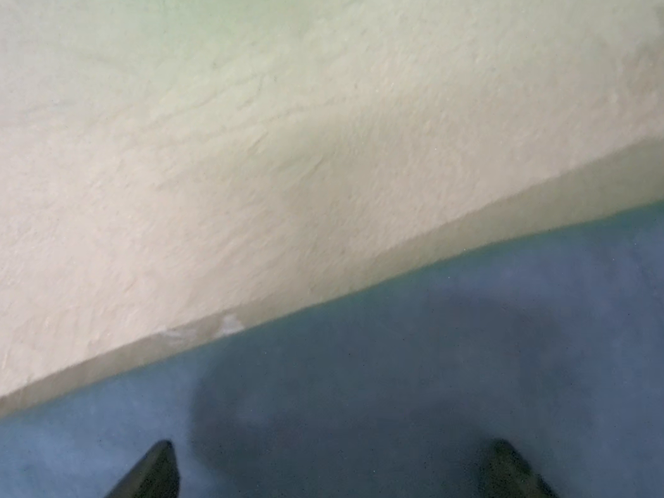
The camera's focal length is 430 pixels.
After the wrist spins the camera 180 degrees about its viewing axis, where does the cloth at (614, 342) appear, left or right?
left
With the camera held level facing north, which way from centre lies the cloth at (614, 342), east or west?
east
